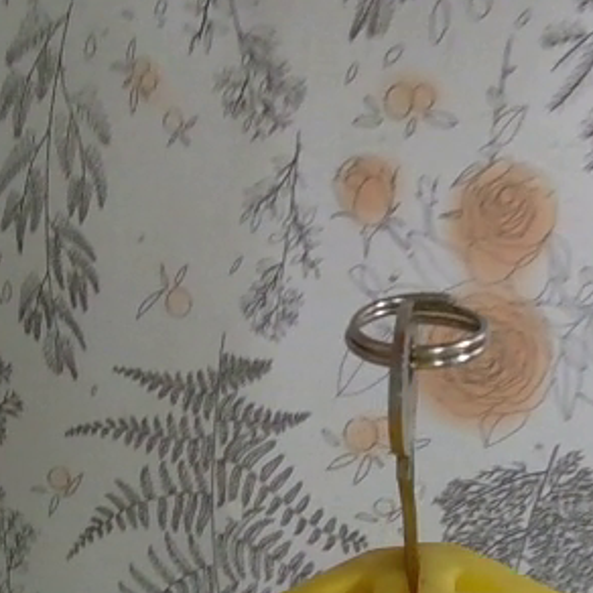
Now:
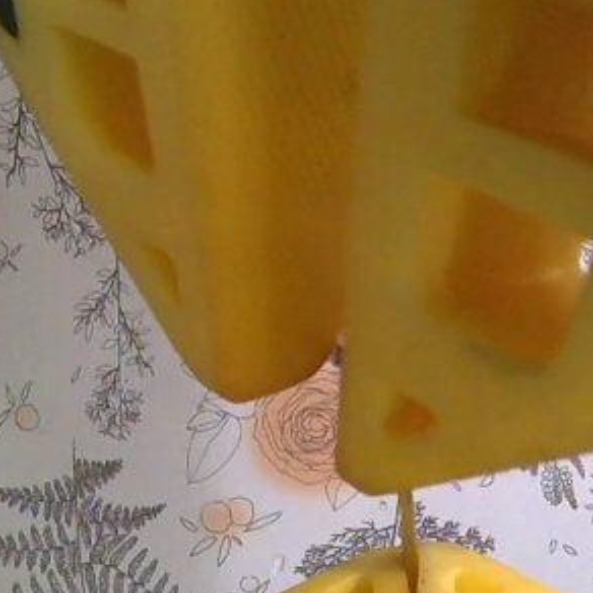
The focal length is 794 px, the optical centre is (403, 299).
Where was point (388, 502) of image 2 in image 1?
[546, 446]
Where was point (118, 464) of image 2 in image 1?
[267, 364]
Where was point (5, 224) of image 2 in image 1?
[182, 92]
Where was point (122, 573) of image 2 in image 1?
[254, 476]
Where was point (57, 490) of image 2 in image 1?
[200, 382]
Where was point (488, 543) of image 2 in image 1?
out of view
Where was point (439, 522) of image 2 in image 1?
out of view
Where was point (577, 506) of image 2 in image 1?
out of view
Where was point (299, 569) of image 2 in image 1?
[436, 501]
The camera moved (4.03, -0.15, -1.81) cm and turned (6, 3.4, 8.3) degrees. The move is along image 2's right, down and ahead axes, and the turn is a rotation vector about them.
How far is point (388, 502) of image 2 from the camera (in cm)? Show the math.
Same point in image 1: (546, 446)
Lens distortion: small
Corrected for the turn = (546, 446) rotated by (-6, -3.4, -8.3) degrees = (527, 512)
Disparity in x = 527 - 388 = 139 px
Pixels from centre = 527 - 403 = 124 px
Depth = (focal length * move right - pixels from centre * move ahead) / disparity = (794 * 4.03 - 124 * (-1.81)) / 139 = (3199.82 - (-224.44)) / 139 = 3424.26 / 139 = 24.6 cm
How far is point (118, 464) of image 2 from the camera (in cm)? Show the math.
Same point in image 1: (267, 364)
Lens distortion: small
Corrected for the turn = (267, 364) rotated by (-6, -3.4, -8.3) degrees = (233, 473)
Disparity in x = 233 - 118 = 115 px
Pixels from centre = 233 - 403 = -170 px
Depth = (focal length * move right - pixels from centre * move ahead) / disparity = (794 * 4.03 - (-170) * (-1.81)) / 115 = (3199.82 - 307.7) / 115 = 2892.12 / 115 = 25.1 cm
